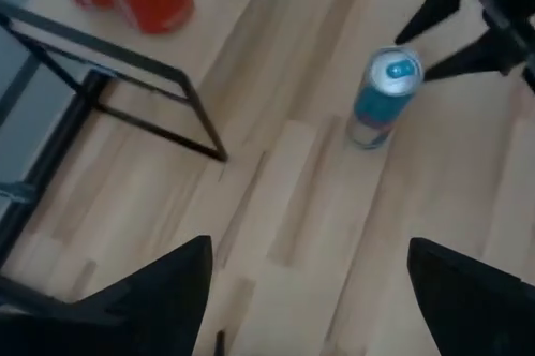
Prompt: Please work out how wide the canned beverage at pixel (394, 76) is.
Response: 47mm.

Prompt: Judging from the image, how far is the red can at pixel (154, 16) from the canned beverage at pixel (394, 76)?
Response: 211mm.

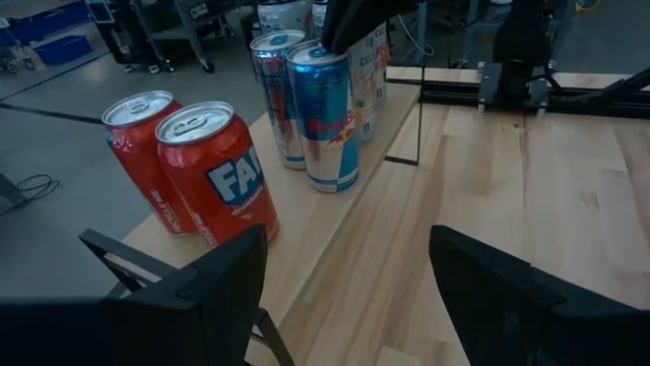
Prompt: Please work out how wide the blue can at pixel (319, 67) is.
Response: 46mm.

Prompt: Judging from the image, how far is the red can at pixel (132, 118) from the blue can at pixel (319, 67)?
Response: 143mm.

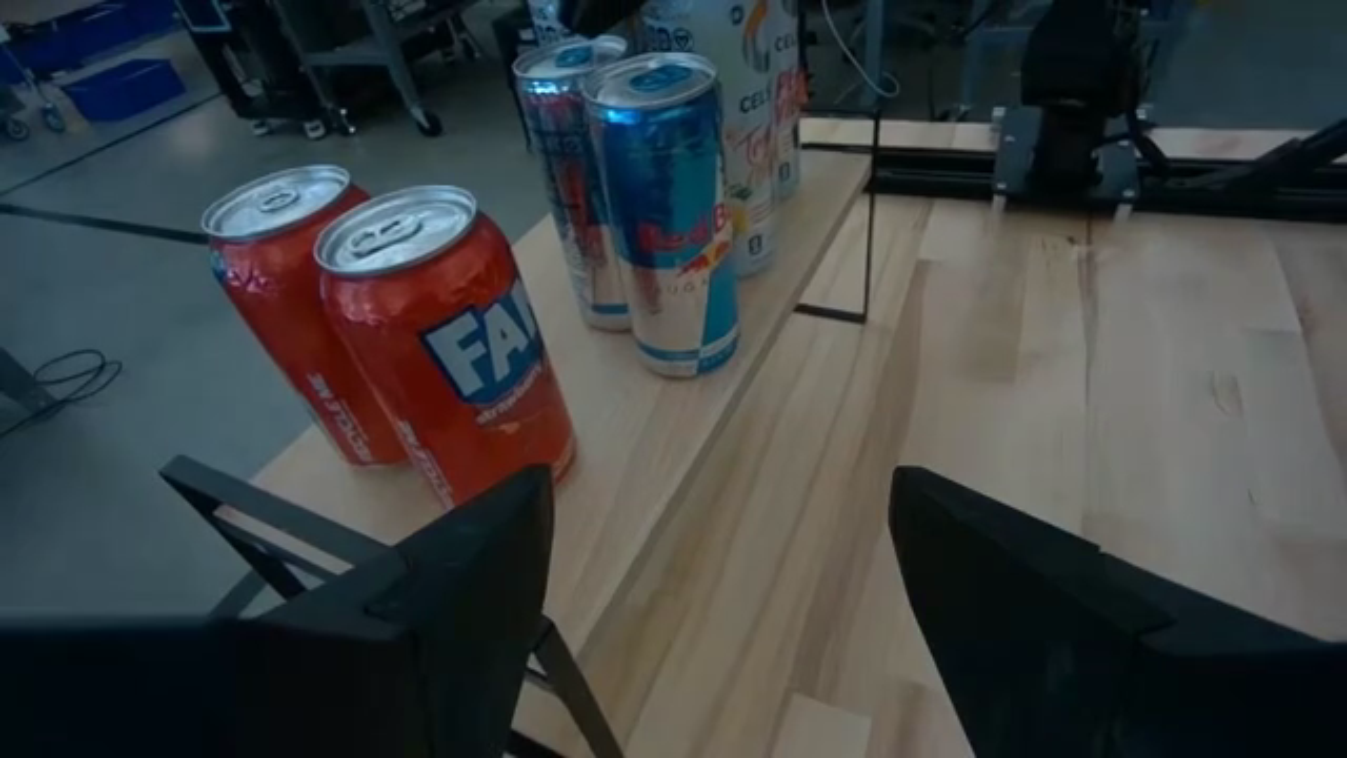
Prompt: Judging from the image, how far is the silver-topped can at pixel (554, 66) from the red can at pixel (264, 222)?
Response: 132mm.

